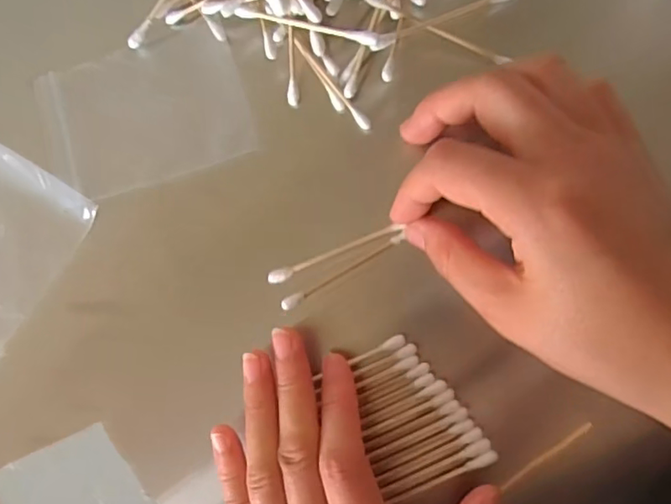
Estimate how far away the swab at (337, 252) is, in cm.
26.0
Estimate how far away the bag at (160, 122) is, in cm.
27.4
